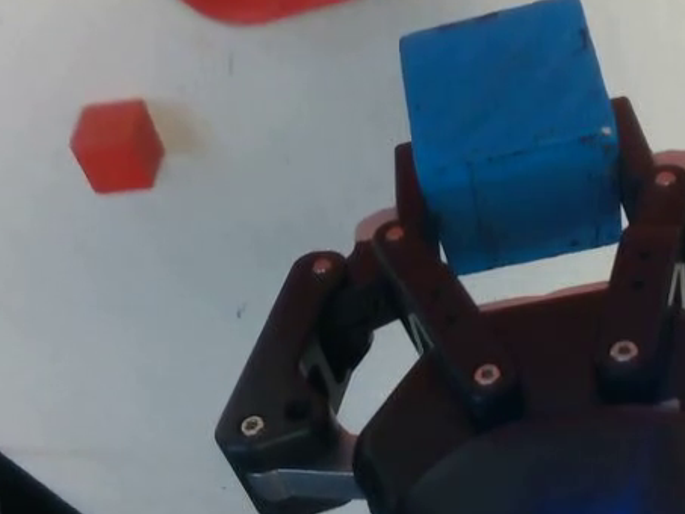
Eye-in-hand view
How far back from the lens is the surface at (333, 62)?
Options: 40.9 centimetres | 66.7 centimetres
40.9 centimetres
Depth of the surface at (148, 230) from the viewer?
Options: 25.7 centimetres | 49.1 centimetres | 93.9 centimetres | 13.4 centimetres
49.1 centimetres
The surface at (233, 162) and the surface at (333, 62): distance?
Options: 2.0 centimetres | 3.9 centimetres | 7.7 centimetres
7.7 centimetres
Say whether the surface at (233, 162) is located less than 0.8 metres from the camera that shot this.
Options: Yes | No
Yes
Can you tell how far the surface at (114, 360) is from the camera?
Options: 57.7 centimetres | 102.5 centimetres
57.7 centimetres
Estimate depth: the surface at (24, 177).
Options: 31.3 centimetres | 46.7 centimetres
46.7 centimetres
